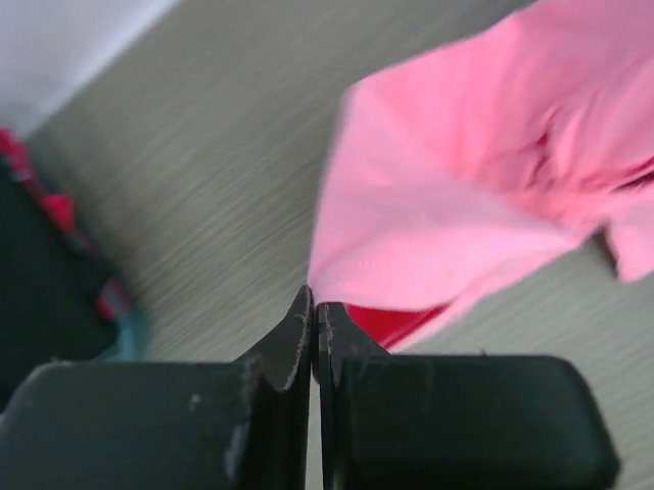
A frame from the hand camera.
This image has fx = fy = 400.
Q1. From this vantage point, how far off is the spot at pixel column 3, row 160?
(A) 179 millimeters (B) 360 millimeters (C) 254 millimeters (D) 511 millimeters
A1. (B) 360 millimeters

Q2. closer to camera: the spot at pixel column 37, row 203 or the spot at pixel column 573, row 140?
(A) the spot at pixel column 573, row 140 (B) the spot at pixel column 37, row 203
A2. (A) the spot at pixel column 573, row 140

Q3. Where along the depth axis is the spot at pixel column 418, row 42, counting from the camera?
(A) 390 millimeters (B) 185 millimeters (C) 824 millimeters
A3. (A) 390 millimeters

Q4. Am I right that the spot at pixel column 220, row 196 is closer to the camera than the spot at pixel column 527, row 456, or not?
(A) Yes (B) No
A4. (B) No

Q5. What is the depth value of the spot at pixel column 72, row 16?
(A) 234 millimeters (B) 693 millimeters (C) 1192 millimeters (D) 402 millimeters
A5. (D) 402 millimeters

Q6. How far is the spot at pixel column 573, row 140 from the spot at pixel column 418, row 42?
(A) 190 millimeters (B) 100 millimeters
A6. (A) 190 millimeters

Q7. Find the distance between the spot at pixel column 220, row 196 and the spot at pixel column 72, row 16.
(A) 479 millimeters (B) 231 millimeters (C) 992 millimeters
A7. (B) 231 millimeters

